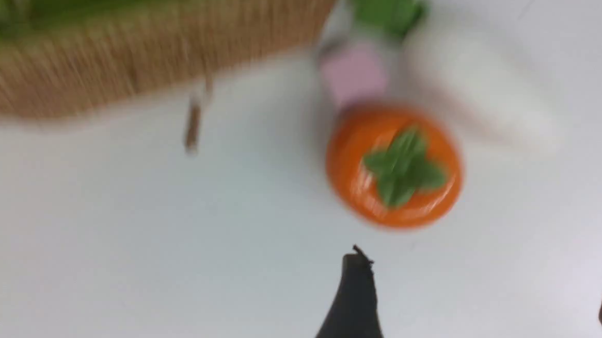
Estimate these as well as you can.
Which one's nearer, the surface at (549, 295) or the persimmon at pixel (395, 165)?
The persimmon at pixel (395, 165).
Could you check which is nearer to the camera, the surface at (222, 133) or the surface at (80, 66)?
The surface at (80, 66).
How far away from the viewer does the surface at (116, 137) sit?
0.328 metres.
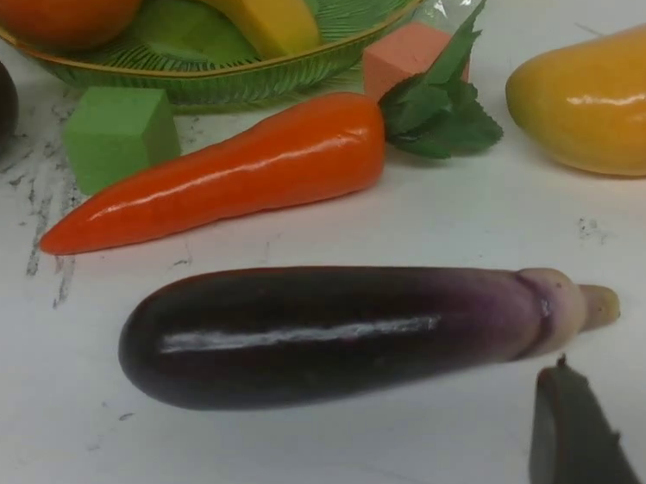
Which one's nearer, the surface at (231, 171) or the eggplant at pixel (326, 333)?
The eggplant at pixel (326, 333).
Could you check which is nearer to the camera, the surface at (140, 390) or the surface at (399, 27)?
The surface at (140, 390).
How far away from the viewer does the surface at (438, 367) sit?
0.247 metres.
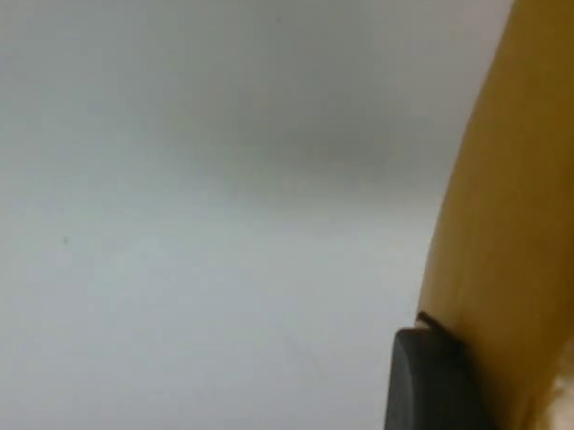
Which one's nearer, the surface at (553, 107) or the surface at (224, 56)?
The surface at (553, 107).
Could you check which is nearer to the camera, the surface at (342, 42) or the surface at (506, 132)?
The surface at (506, 132).
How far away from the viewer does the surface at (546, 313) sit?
0.086 metres.
